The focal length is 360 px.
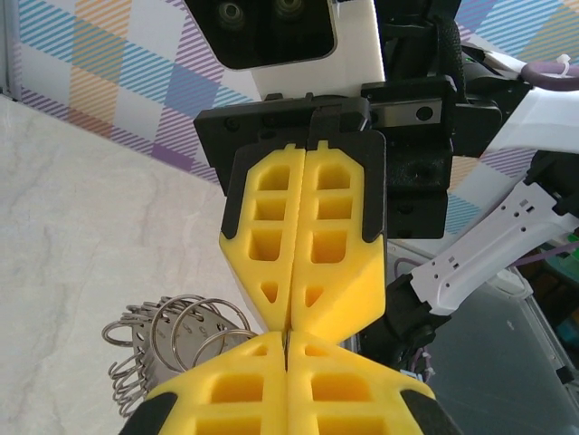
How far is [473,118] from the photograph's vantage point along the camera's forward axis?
0.198 meters

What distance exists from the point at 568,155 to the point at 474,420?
1.405ft

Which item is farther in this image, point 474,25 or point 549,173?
point 474,25

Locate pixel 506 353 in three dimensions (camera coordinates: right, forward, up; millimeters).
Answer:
(449, 712, -273)

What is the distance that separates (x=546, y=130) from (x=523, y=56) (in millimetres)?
432

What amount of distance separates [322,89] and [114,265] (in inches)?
17.25

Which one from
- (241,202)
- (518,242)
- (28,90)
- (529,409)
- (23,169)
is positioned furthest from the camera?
(28,90)

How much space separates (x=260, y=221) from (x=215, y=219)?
1.756 feet

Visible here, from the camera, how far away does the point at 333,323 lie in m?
0.097

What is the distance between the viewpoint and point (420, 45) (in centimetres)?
18.5

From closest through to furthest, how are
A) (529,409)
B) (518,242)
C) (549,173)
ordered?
(549,173)
(518,242)
(529,409)

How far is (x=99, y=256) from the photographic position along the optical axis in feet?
1.586

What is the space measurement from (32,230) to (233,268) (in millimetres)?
484

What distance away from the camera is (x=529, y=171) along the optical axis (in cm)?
40.8

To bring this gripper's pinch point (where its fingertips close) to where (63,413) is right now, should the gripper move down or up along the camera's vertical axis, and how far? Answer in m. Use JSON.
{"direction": "down", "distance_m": 0.156}

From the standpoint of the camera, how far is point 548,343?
2.572 ft

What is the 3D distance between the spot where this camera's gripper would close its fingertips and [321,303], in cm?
1.6

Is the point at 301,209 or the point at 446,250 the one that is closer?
the point at 301,209

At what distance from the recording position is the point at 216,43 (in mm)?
122

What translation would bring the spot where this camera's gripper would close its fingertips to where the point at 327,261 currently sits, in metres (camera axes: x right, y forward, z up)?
(0.013, 0.017, 0.022)

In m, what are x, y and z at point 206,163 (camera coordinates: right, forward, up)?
(-0.166, 0.761, 0.118)

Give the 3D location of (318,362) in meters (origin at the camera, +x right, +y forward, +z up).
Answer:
(0.007, 0.074, -0.030)

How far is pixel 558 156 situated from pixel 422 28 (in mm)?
301

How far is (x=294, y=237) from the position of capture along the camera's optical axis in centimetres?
10.5

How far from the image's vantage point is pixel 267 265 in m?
0.103

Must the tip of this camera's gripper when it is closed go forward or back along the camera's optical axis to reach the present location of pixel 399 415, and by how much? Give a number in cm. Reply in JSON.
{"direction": "back", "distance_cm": 3.6}

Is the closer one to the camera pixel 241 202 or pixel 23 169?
pixel 241 202
